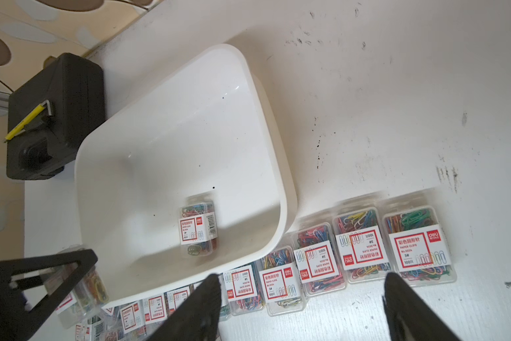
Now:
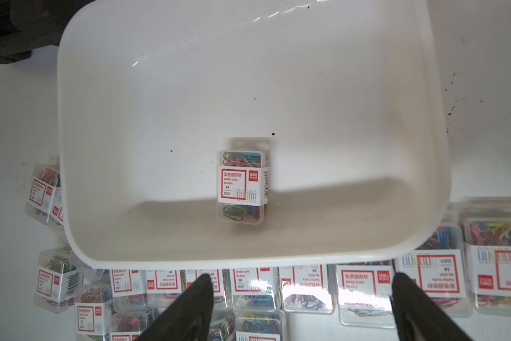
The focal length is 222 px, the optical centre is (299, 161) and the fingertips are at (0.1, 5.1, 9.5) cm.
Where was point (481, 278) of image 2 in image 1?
[345, 258]
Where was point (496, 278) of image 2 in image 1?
[354, 255]
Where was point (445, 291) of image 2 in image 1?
[326, 273]
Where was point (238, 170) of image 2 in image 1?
[190, 219]
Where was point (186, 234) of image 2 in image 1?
[166, 273]
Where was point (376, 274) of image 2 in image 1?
[283, 271]
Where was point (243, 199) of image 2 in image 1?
[196, 239]
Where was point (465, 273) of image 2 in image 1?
[336, 256]
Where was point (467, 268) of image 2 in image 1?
[338, 252]
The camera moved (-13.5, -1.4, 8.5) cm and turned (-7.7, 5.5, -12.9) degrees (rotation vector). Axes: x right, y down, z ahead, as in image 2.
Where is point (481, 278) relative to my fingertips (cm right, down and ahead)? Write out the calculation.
Match in image 1: (345, 258)
Lens distortion: small
With the camera's turn undone = (345, 258) rotated by (7.7, -5.5, 12.9) degrees = (303, 229)
Shift in x = 303 - 481 = -178 px
Pixels from centre = 303 - 299 = 4 px
Depth = (focal length * move right - pixels from centre * move ahead) / shift = (222 * (-13.5) - 4 * 8.5) / (-178) = (-2997 - 34) / (-178) = -3031 / (-178) = 17.0 cm
Right of the camera ≈ 13.9 cm
Down from the camera ≈ 8.4 cm
Offset = (right, down, depth) - fingertips = (13.9, 8.4, 17.0) - (0.1, 5.1, 9.5) = (13.8, 3.3, 7.5) cm
Between the fingers? no
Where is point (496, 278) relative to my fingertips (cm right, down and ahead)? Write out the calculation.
Match in image 1: (354, 255)
Lens distortion: small
With the camera's turn undone = (354, 255) rotated by (7.7, -5.5, 12.9) degrees = (312, 227)
Shift in x = 312 - 496 = -184 px
Pixels from centre = 312 - 299 = 13 px
Depth = (focal length * move right - pixels from centre * move ahead) / shift = (222 * (-13.5) - 13 * 8.5) / (-184) = (-2997 - 110.5) / (-184) = -3107.5 / (-184) = 16.9 cm
Right of the camera ≈ 15.0 cm
Down from the camera ≈ 8.3 cm
Offset = (right, down, depth) - fingertips = (15.0, 8.3, 16.9) - (0.1, 5.1, 9.5) = (14.9, 3.2, 7.4) cm
Between the fingers? no
